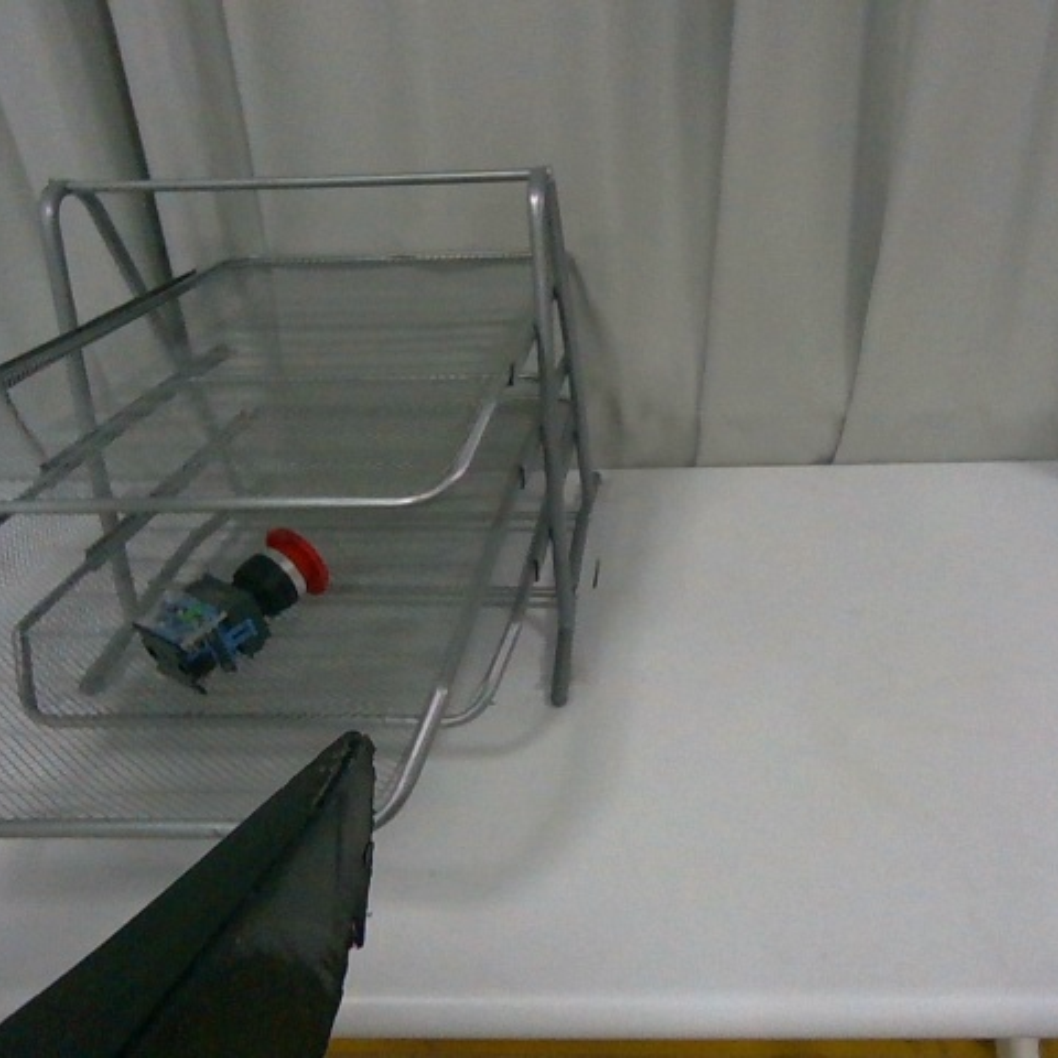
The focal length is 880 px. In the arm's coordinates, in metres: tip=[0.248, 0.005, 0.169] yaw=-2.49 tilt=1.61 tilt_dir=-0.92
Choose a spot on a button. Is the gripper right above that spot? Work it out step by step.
Button: at (234, 607)
Spot straight below the gripper: below the image
Offset right in the image ≈ -0.184 m
Offset up in the image ≈ 0.246 m
Image right, in the arm's axes = (cos(yaw), sin(yaw)) = (cos(-2.49), sin(-2.49)) = (-0.795, -0.606)
Image up, in the arm's axes = (-sin(yaw), cos(yaw)) = (0.606, -0.795)
Move = offset right × image right + offset up × image up = -0.184 × (-0.795, -0.606) + 0.246 × (0.606, -0.795) = (0.295, -0.084) m
Target = tip + move = (0.248, 0.005) + (0.295, -0.084) = (0.543, -0.079) m
Distance to move = √(0.295² + (-0.084)²) = 0.307 m
Lined up (within 0.02 m)? 0.307 ≥ 0.02, so no
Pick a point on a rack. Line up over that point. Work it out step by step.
Rack: at (558, 552)
Spot straight below the gripper: below the image
Offset right in the image ≈ -0.052 m
Offset up in the image ≈ 0.360 m
Image right, in the arm's axes = (cos(yaw), sin(yaw)) = (cos(-2.49), sin(-2.49)) = (-0.795, -0.606)
Image up, in the arm's axes = (-sin(yaw), cos(yaw)) = (0.606, -0.795)
Move = offset right × image right + offset up × image up = -0.052 × (-0.795, -0.606) + 0.360 × (0.606, -0.795) = (0.260, -0.255) m
Target = tip + move = (0.248, 0.005) + (0.260, -0.255) = (0.508, -0.250) m
Distance to move = √(0.260² + (-0.255)²) = 0.364 m
Lined up before the move (within 0.02 m)? 0.364 ≥ 0.02, so no
